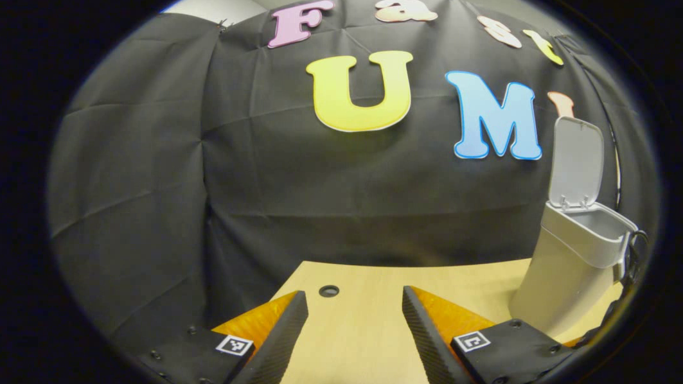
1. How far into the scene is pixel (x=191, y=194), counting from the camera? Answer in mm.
approximately 698 mm
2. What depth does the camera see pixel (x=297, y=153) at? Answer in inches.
approximately 25.4 in
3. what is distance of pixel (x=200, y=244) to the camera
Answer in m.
approximately 0.724 m
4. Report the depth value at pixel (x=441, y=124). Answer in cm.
approximately 53.9 cm
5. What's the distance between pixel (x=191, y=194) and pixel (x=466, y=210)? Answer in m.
approximately 1.037 m
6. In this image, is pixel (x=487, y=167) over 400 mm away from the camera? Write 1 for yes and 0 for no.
1
